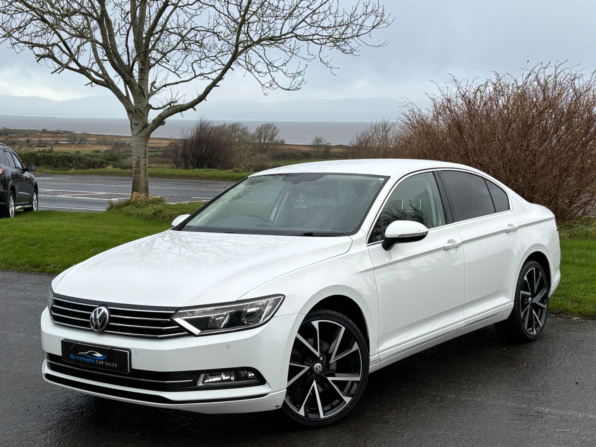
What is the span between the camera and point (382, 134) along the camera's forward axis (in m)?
18.4

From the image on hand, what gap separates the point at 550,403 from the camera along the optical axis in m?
4.61

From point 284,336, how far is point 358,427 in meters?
0.86

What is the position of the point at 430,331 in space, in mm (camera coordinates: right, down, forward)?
(959, 788, 4922)

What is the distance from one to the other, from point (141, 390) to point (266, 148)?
39.7m

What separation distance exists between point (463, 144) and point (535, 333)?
789 cm

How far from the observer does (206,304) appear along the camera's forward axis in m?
3.72

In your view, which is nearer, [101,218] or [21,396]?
[21,396]

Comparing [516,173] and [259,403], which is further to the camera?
[516,173]

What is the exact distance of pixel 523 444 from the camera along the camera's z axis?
12.9ft

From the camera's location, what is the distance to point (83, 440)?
13.2ft

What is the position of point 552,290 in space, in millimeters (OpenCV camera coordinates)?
(2381, 623, 6344)

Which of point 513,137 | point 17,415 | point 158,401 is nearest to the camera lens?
point 158,401

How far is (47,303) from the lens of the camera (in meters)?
4.43

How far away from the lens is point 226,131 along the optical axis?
41.4 meters

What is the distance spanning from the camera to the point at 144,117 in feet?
56.7

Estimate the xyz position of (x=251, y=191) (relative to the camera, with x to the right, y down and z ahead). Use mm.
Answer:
(-386, -266, 5672)

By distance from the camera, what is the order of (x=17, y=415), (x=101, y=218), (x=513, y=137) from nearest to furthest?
(x=17, y=415)
(x=513, y=137)
(x=101, y=218)

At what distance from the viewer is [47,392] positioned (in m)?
4.86

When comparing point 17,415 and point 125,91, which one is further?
point 125,91

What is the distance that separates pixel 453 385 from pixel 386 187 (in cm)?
154

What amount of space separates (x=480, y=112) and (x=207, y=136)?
28204 mm

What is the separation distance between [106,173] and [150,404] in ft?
118
